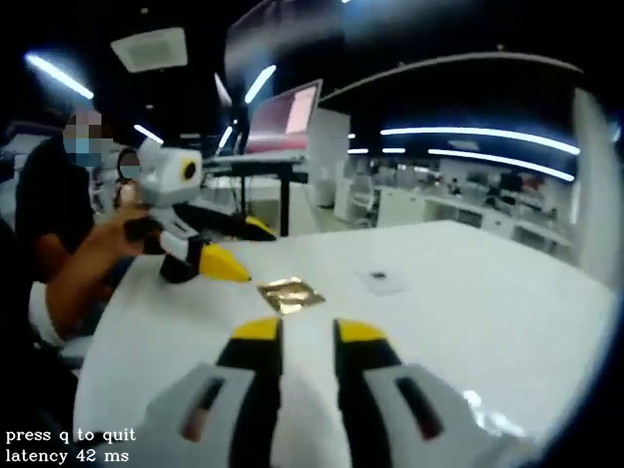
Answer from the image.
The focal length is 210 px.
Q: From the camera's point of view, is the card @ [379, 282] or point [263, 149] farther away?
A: point [263, 149]
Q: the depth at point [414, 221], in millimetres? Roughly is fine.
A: 2307
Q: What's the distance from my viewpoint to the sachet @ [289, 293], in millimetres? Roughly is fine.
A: 242
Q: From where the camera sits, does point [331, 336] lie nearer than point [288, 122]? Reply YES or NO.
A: YES
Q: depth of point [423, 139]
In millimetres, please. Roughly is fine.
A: 4071
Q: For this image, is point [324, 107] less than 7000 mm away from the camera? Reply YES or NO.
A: YES
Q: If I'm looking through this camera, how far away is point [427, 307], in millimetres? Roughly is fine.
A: 210
